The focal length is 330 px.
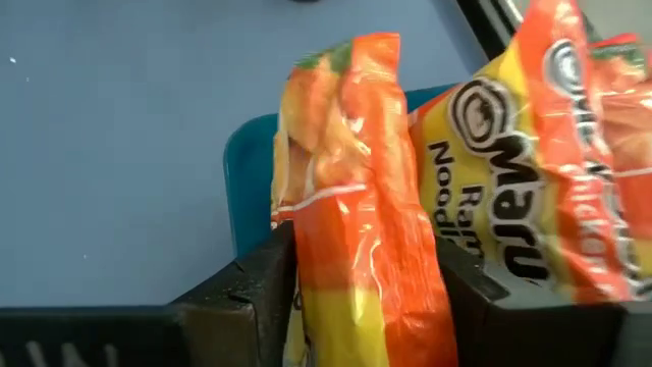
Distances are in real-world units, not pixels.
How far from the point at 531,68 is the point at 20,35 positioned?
1.062 feet

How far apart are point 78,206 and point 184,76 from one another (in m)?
0.105

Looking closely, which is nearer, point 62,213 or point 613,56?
point 613,56

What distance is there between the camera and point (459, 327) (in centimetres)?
6.9

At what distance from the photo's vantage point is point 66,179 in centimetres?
20.1

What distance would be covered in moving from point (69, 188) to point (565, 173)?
9.55 inches

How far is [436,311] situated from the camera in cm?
7.1

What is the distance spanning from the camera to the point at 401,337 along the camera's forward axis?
0.069m

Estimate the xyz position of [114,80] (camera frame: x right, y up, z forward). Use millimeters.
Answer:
(-143, 72, 228)

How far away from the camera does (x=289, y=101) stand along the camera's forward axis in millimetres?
107

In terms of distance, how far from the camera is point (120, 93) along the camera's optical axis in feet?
0.734

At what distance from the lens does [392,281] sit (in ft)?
0.238

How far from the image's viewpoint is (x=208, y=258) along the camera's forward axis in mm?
186

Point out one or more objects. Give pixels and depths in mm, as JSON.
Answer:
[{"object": "orange packet", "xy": [356, 204], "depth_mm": 77}]

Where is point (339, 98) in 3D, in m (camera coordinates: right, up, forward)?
(0.004, 0.023, 0.091)

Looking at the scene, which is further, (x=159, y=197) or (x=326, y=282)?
(x=159, y=197)

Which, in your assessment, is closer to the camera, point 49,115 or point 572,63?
point 572,63
